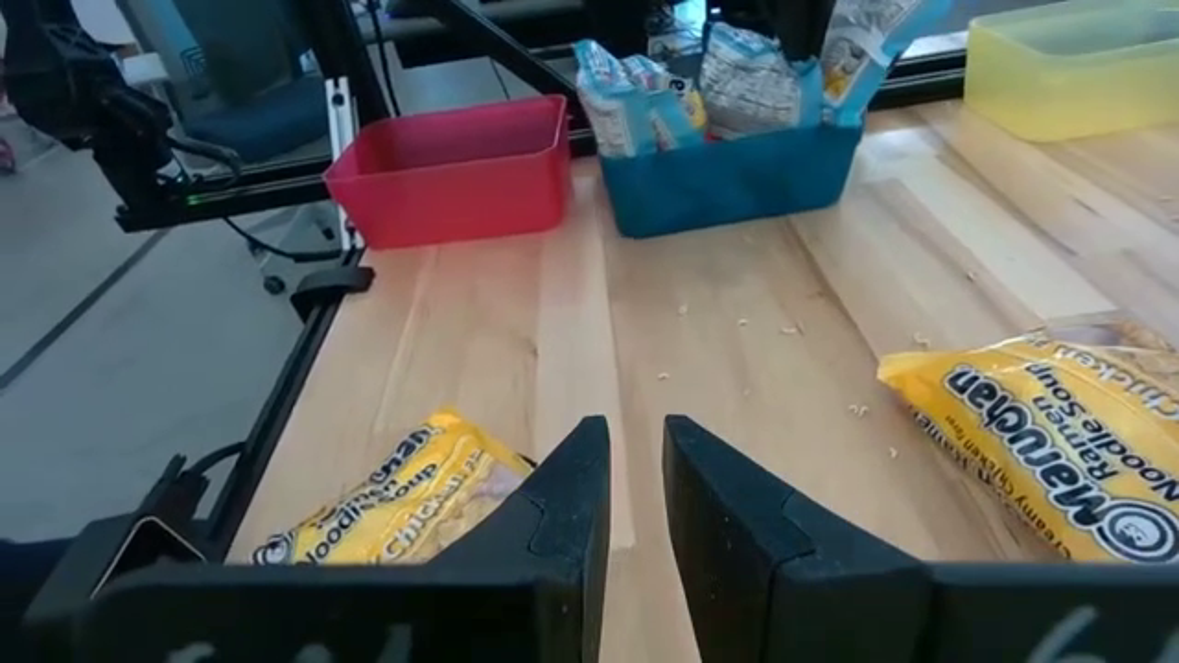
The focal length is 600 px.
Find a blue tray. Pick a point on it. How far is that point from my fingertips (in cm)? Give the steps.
Where the fingertips would meet: pixel (643, 439), depth ≈ 10.9 cm
Blue tray: pixel (770, 174), depth ≈ 42.9 cm
Ahead = object depth − fingertip depth = 42.9 − 10.9 = 32.0 cm
Right of the fingertips ≈ 12.2 cm
Down from the fingertips ≈ -13.6 cm
Straight-line distance = √(ahead² + right² + down²) = √(32.0² + 12.2² + (-13.6)²) = 36.8 cm
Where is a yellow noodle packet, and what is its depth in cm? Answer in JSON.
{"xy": [452, 472], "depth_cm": 25.6}
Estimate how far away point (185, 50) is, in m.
2.000
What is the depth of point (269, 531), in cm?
29.2
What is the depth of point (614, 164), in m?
0.416
